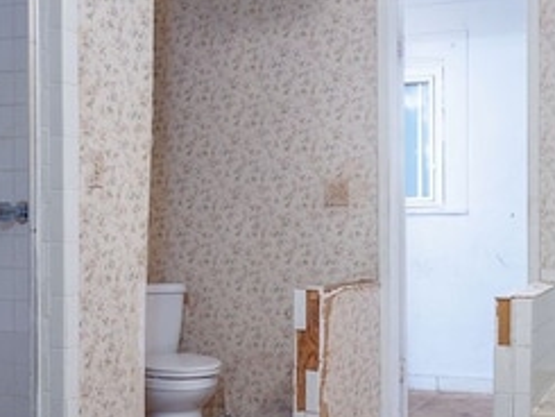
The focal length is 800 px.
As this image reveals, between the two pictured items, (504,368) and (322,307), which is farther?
(322,307)

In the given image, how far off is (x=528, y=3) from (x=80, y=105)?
1.87m

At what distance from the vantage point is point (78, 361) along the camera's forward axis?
2.39 meters

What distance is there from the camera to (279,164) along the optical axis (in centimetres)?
373

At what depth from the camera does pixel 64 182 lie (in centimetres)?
238

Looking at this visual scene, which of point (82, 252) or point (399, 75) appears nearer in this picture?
point (82, 252)

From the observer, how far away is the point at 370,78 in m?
3.55

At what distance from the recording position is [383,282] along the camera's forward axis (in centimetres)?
345

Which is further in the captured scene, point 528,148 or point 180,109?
point 180,109

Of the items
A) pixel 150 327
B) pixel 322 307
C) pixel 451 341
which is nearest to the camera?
pixel 322 307

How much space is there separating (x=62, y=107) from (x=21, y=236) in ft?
2.15

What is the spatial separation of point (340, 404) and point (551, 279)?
996 millimetres

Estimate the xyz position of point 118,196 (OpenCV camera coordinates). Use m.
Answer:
(-0.47, -0.03, 2.59)

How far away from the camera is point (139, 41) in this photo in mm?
2713

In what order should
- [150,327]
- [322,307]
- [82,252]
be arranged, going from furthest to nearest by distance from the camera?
1. [150,327]
2. [322,307]
3. [82,252]

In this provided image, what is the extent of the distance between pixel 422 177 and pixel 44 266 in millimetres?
3041

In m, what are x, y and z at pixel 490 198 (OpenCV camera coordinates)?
(1.30, -0.07, 4.76)

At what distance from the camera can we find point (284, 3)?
3782mm

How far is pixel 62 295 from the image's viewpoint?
2370 mm

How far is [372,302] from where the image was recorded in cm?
335

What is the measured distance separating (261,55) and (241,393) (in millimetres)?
1566

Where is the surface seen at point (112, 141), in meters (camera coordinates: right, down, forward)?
(-0.49, -0.20, 2.58)

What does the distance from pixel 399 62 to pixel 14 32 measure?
155cm
